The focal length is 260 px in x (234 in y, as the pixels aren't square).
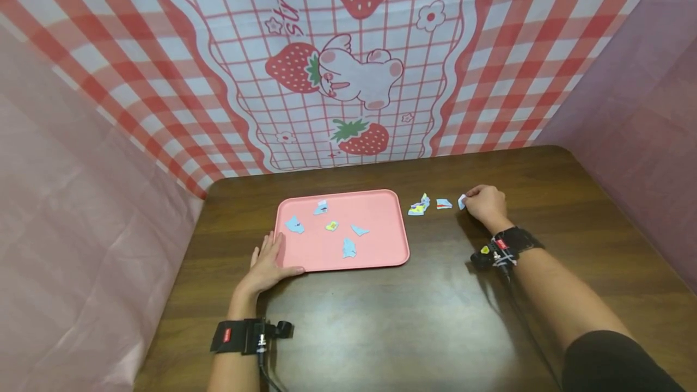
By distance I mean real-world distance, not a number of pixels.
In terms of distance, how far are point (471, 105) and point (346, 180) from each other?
1.197 feet

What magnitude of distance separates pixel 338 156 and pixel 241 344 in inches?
19.98

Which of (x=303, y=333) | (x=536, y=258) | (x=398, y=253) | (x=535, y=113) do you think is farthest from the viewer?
(x=535, y=113)

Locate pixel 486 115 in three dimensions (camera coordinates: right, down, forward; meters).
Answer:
(0.342, -0.211, 0.628)

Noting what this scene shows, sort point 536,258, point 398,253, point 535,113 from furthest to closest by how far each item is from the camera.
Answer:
point 535,113 > point 398,253 > point 536,258

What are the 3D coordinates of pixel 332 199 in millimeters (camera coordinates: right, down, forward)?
(-25, 13, 678)

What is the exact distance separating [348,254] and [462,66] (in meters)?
0.476

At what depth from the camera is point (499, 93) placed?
57.7 cm

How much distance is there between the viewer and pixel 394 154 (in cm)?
72.7

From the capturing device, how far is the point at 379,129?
0.633 metres

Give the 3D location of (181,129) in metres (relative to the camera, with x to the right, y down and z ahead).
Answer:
(-0.371, -0.168, 0.609)

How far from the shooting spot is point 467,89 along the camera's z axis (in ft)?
1.841

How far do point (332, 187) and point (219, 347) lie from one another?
1.505 feet

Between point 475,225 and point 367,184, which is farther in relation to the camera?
point 367,184

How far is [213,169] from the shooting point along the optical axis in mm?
749

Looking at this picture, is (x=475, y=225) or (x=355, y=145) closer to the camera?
(x=475, y=225)

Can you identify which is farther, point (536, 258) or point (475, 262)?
point (475, 262)

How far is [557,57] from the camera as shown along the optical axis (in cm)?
51.0

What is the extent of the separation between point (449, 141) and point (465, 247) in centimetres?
31.2

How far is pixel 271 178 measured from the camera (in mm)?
782

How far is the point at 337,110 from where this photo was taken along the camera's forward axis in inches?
22.57

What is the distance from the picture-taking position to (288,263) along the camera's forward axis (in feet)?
1.950

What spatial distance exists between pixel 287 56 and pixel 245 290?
470 mm
